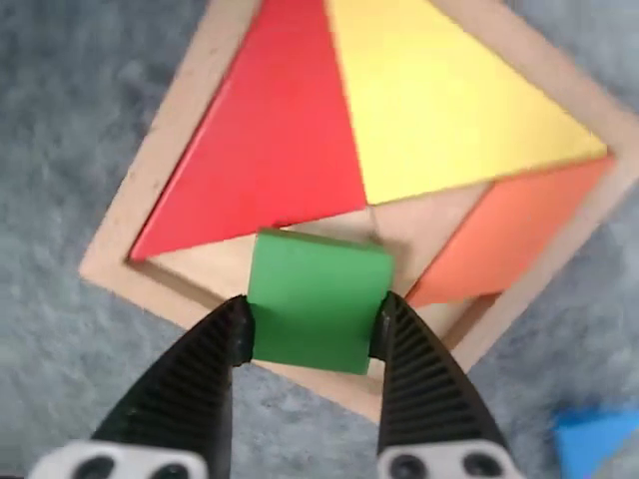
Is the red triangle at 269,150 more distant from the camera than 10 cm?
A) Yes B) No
A
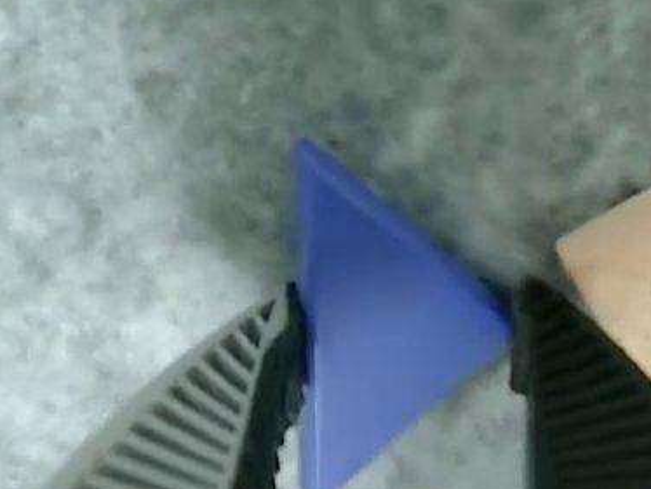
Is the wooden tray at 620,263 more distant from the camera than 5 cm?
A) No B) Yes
B
